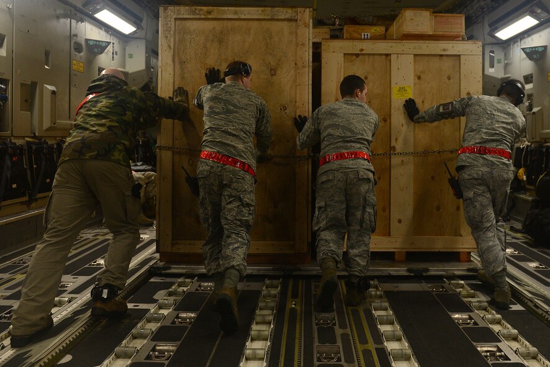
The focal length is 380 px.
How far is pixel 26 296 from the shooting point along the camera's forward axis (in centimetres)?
269

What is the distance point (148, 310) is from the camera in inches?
128

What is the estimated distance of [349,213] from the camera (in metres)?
3.44

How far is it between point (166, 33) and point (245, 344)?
10.7 ft

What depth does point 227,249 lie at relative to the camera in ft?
9.96

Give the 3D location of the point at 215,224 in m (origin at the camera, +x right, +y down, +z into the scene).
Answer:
(-0.52, 0.35, 3.27)

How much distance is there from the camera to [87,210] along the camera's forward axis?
10.0ft

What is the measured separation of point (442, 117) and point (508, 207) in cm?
476

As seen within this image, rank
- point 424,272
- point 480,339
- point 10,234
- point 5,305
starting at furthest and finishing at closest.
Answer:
point 10,234, point 424,272, point 5,305, point 480,339

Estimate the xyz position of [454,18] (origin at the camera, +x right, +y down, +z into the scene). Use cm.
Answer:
(203, -187, 431)

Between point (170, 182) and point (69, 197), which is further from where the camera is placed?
point (170, 182)

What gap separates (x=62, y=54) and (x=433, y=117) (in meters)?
5.78

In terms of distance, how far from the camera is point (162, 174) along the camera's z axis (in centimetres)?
419

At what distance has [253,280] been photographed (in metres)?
3.95

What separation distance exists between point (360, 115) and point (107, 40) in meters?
6.15

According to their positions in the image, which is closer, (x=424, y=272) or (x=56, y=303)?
(x=56, y=303)

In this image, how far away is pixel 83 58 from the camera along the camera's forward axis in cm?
676

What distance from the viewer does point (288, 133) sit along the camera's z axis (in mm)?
4207

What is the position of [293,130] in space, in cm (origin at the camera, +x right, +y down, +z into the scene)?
(20, -59, 421)

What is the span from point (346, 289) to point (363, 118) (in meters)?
1.61

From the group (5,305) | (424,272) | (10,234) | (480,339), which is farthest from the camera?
(10,234)

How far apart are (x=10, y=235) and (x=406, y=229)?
5069 mm

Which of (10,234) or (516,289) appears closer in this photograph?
(516,289)
